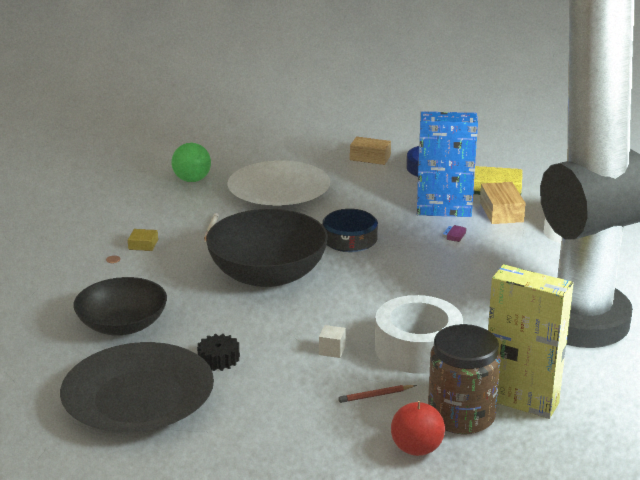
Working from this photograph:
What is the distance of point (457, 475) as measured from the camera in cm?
129.7

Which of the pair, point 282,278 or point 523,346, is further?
point 282,278

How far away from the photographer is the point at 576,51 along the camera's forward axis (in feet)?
4.571

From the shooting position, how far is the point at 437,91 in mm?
2326

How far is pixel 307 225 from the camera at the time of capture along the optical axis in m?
1.723

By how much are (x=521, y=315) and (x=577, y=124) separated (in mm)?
258

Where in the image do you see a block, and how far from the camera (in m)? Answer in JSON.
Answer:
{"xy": [142, 239], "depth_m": 1.745}

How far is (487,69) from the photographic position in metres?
2.436

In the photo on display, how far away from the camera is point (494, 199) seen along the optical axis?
182.5 centimetres

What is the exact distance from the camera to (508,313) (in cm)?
134.9

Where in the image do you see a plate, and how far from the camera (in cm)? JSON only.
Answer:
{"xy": [278, 182], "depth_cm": 195.1}

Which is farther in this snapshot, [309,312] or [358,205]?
[358,205]

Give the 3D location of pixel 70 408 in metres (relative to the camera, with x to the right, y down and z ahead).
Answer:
(-0.297, 0.201, 1.376)

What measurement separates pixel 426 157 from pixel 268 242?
0.931 ft

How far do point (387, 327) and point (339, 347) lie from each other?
6.9 centimetres

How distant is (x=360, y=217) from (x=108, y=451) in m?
0.601

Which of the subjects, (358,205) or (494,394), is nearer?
(494,394)

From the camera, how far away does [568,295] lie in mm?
1322

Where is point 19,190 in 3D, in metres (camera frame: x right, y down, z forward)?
(-0.504, -0.083, 1.937)
